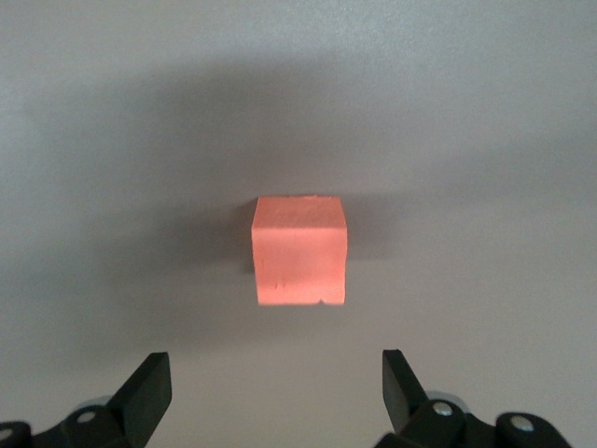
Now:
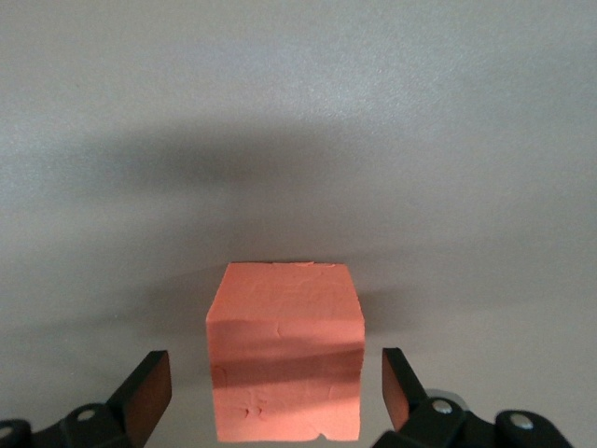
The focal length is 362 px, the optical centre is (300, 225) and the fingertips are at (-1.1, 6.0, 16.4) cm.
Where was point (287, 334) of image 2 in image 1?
[300, 239]
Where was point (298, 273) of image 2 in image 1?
[306, 202]
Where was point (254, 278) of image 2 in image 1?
[277, 206]
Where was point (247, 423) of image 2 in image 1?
[276, 293]
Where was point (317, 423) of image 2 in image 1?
[319, 292]
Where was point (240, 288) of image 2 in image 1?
[269, 212]
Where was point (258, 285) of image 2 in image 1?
[280, 210]
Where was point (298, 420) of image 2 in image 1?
[307, 291]
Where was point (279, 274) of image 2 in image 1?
[293, 203]
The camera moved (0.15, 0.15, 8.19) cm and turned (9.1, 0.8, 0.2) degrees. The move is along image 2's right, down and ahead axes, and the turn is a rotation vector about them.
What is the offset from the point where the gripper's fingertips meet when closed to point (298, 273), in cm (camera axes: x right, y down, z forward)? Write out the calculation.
In image 1: (306, 202)
Lens distortion: small
Corrected for the turn = (306, 202) rotated by (-9.1, -0.8, -0.2) degrees = (301, 260)
Parallax in y = 260 − 273 = -13 px
Pixels from centre = 260 − 225 = 35 px
Depth = (focal length × move down − pixels from centre × move ahead) / parallax = (362 × 0.15 − 35 × 8.19) / (-13) = (54.3 − 286.65) / (-13) = -232.35 / (-13) = 17.9 cm
Right of the camera = (x − centre x) × depth / focal length = (298 − 300) × 17.9 / 362 = -0.1 cm
Down from the camera = (y − centre y) × depth / focal length = (273 − 225) × 17.9 / 362 = 2.4 cm
From the fingertips = (right, down, depth) − fingertips = (-0.1, 2.4, 17.9) − (-1.1, 6.0, 16.4) = (1.0, -3.6, 1.5) cm
Between the fingers? no
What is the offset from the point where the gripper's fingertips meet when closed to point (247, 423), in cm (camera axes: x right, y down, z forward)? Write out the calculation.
In image 1: (276, 293)
Lens distortion: small
Corrected for the turn = (276, 293) rotated by (-9.1, -0.8, -0.2) degrees = (270, 355)
Parallax in y = 355 − 423 = -68 px
Pixels from centre = 355 − 225 = 130 px
Depth = (focal length × move down − pixels from centre × move ahead) / parallax = (362 × 0.15 − 130 × 8.19) / (-68) = (54.3 − 1064.7) / (-68) = -1010.4 / (-68) = 14.9 cm
Right of the camera = (x − centre x) × depth / focal length = (247 − 300) × 14.9 / 362 = -2.2 cm
Down from the camera = (y − centre y) × depth / focal length = (423 − 225) × 14.9 / 362 = 8.1 cm
From the fingertips = (right, down, depth) − fingertips = (-2.2, 8.1, 14.9) − (-1.1, 6.0, 16.4) = (-1.1, 2.1, -1.5) cm
Between the fingers? no
